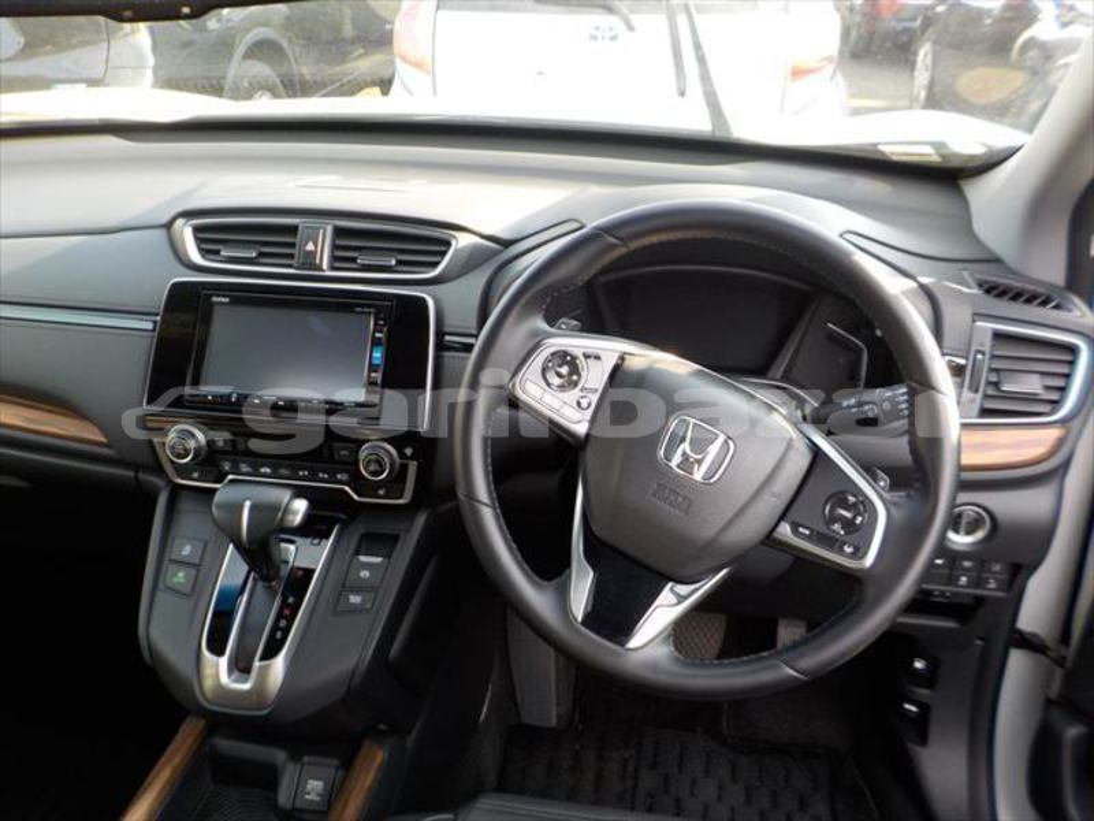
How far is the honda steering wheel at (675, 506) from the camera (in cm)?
72.6
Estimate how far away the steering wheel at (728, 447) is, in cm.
72.6
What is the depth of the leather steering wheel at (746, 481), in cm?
72.6
